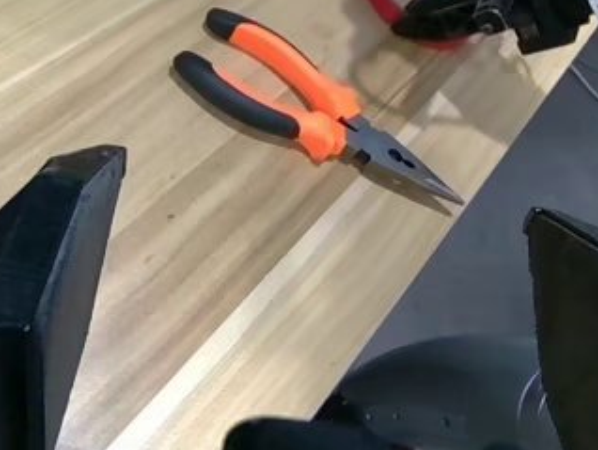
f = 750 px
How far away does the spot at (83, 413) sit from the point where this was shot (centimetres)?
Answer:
~26.7 cm
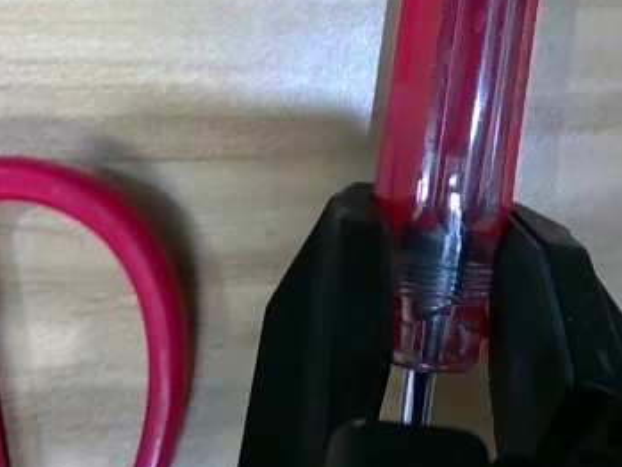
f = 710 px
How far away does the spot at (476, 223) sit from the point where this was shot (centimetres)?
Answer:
~10.2 cm
